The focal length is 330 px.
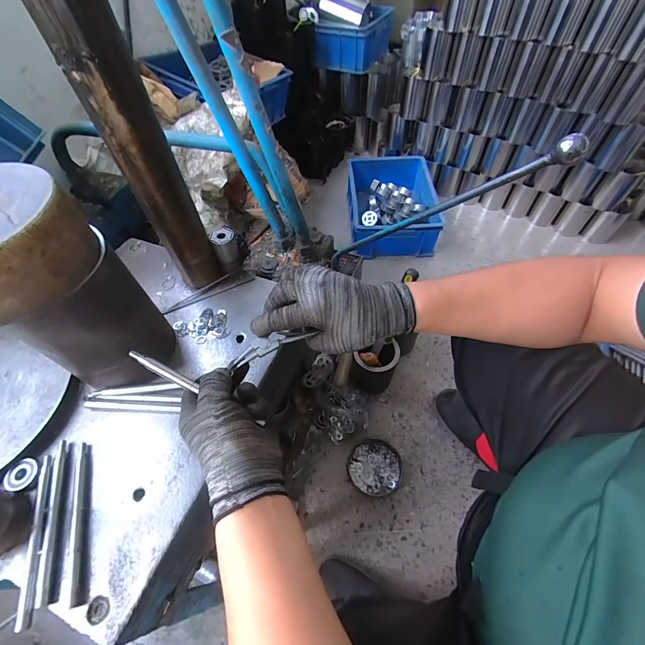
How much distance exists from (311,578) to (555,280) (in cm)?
38.4

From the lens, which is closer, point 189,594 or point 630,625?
point 630,625

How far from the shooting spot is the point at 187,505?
1.235ft

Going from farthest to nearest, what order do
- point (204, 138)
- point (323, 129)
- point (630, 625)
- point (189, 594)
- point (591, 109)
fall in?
point (323, 129) → point (591, 109) → point (204, 138) → point (189, 594) → point (630, 625)

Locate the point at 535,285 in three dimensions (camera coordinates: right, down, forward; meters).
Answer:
(0.239, -0.041, 0.373)

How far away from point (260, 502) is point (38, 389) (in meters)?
0.364

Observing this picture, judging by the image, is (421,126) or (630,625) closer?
(630,625)

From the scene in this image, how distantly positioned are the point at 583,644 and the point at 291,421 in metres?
0.598

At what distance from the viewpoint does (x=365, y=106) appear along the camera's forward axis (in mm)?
1502

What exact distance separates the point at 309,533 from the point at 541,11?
4.615 feet

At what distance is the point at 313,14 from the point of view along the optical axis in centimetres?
126.1

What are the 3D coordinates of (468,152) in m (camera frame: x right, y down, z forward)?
(0.527, -0.615, 1.199)

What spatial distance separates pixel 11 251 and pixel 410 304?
363mm

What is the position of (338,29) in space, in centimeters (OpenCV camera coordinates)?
(6.0, -110.7, 125.6)

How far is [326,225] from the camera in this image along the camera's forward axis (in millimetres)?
1362

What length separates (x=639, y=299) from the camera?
1.042ft

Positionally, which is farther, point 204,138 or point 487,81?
point 487,81

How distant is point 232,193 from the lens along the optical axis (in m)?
0.767

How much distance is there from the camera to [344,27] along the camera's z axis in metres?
1.255

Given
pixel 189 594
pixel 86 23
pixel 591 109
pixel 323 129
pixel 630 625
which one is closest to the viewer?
pixel 630 625

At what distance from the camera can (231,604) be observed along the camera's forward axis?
0.246 metres

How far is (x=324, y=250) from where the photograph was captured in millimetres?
726

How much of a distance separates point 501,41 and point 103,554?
1414mm
